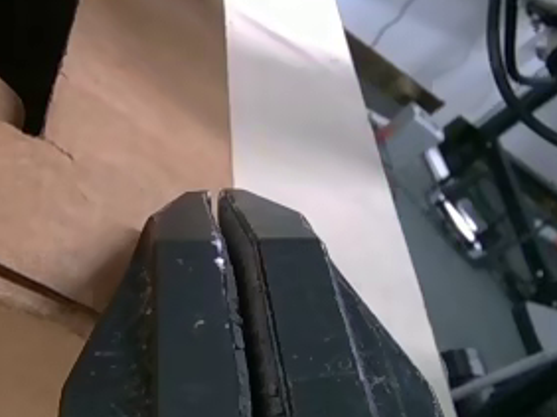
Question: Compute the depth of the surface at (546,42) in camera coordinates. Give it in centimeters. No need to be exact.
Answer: About 37 centimeters.

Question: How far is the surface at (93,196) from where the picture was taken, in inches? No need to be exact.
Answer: About 4 inches.

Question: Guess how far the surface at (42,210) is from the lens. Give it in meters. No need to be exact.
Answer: About 0.09 meters.

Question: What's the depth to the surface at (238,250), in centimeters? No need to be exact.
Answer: About 8 centimeters.

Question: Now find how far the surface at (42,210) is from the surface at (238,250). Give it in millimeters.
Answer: About 23 millimeters.

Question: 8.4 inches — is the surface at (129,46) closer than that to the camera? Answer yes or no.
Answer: Yes.

